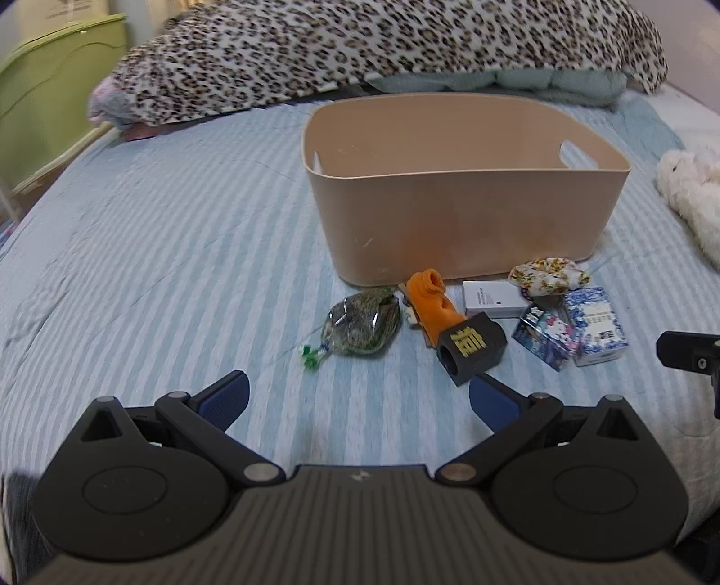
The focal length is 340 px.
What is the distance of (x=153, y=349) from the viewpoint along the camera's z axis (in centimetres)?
26.7

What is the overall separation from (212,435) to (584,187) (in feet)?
0.921

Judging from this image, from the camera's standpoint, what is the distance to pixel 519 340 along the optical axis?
24.0cm

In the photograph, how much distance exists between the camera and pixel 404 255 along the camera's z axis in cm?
25.9

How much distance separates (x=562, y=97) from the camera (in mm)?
621

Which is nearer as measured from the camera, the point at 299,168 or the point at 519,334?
the point at 519,334

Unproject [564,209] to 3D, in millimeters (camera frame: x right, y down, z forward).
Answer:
(163, -67, 229)

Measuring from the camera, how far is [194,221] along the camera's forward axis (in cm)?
38.7

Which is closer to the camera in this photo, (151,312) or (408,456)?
(408,456)

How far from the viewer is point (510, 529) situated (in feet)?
0.138

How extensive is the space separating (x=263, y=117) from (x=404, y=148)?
404 mm

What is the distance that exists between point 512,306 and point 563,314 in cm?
4.9

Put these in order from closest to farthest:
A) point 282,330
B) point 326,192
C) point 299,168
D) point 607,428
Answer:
point 607,428 → point 326,192 → point 282,330 → point 299,168

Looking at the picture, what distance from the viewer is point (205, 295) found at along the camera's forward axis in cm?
30.5

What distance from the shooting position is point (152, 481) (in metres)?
0.049

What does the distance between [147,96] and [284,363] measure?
785mm

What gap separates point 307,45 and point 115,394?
27.00 inches

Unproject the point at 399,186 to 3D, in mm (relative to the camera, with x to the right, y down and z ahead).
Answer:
(24, -68, 206)

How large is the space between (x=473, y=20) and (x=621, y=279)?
0.579m

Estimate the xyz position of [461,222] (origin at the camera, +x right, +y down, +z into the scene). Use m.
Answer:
(0.072, -0.052, 0.233)

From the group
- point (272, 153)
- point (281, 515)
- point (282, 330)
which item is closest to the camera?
point (281, 515)

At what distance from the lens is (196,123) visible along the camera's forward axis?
67.7 cm

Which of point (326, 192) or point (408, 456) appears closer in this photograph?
point (408, 456)
